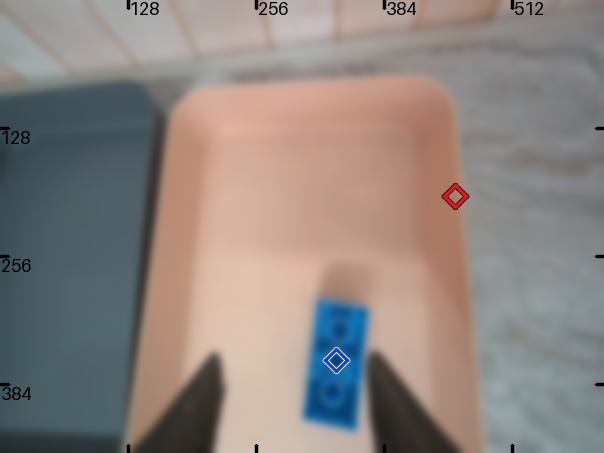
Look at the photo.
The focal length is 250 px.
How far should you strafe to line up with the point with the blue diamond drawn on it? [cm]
Right 2.7 centimetres
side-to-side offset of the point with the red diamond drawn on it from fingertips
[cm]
Right 9.5 centimetres
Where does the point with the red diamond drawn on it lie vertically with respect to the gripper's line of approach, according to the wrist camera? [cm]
Up 3.5 centimetres
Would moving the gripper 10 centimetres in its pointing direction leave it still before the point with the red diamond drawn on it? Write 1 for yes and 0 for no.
0
